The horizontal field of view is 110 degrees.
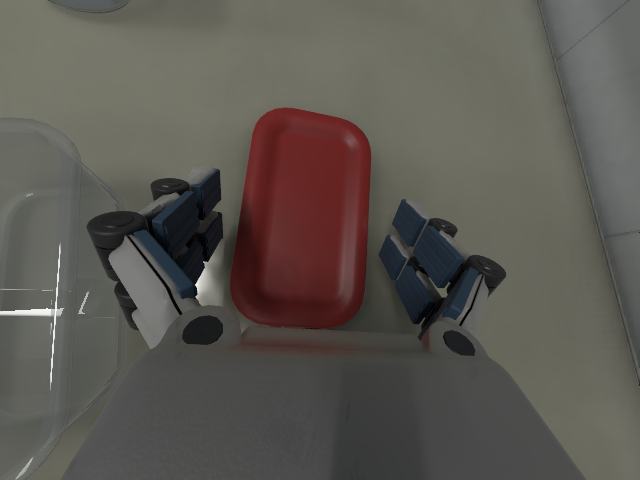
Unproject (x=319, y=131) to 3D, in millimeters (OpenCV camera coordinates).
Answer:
(0, -90, 187)

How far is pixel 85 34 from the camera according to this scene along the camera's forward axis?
19.2 centimetres

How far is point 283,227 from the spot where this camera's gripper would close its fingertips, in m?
0.030

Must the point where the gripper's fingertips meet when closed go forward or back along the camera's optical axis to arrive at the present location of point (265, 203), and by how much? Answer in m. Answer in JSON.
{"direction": "forward", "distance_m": 0.021}

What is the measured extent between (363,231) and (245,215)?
89 mm

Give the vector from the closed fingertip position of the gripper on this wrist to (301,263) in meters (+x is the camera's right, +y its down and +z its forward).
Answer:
(-0.008, 0.030, 0.018)

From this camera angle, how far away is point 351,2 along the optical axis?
26.2cm

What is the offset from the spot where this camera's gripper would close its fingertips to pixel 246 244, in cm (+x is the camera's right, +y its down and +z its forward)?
(-4.5, 1.6, 1.0)

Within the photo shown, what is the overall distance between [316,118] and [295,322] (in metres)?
0.159

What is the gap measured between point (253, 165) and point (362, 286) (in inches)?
4.77

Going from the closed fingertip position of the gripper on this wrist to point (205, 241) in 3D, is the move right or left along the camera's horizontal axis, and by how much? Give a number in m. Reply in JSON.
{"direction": "left", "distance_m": 0.057}

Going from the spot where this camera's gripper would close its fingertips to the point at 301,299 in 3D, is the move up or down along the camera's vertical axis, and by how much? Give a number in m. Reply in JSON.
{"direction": "down", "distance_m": 0.055}

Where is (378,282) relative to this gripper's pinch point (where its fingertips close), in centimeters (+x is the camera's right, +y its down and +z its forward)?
(5.5, 4.8, 4.3)

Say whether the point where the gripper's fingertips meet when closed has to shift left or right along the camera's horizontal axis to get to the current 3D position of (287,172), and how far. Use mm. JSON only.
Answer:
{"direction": "left", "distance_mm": 19}

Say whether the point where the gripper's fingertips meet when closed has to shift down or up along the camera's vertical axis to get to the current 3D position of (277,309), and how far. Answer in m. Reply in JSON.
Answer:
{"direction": "down", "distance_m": 0.060}

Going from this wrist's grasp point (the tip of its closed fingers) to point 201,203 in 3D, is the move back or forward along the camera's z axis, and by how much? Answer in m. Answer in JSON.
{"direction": "back", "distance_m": 0.037}

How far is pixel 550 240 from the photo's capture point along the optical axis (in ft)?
0.777

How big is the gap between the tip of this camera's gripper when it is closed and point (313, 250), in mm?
30

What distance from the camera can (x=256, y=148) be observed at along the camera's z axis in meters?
0.171

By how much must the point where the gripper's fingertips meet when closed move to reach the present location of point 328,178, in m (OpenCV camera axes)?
(0.013, -0.037, 0.034)
